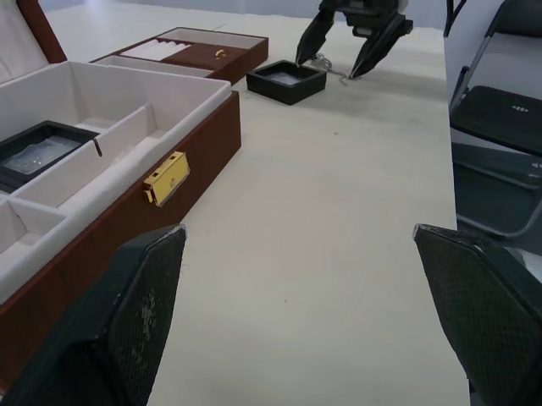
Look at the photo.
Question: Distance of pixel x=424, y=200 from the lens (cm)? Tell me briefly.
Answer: Pixel x=424, y=200 is at a depth of 24.1 cm.

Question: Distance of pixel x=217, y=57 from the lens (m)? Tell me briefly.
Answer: Pixel x=217, y=57 lies at roughly 0.396 m from the camera.

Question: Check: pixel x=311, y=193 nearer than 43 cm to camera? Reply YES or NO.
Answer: YES

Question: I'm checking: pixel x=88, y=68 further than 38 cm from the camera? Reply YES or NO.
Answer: NO

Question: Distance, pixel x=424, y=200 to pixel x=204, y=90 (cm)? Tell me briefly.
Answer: Taking depth into account, pixel x=424, y=200 and pixel x=204, y=90 are 18.7 cm apart.

